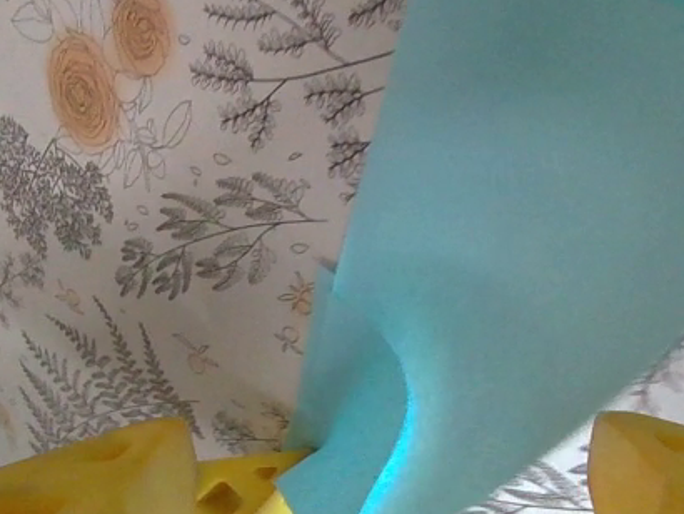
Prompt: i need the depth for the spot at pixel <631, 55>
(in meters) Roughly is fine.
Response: Roughly 0.12 m

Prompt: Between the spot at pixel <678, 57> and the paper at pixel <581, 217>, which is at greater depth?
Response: The paper at pixel <581, 217>

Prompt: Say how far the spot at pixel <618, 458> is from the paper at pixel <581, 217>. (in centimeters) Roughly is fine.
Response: Roughly 6 cm

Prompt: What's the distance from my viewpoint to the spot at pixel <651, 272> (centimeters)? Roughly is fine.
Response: Roughly 13 cm

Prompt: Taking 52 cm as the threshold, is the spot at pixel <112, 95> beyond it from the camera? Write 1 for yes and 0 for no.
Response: 0

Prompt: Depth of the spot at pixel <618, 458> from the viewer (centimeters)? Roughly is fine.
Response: Roughly 8 cm

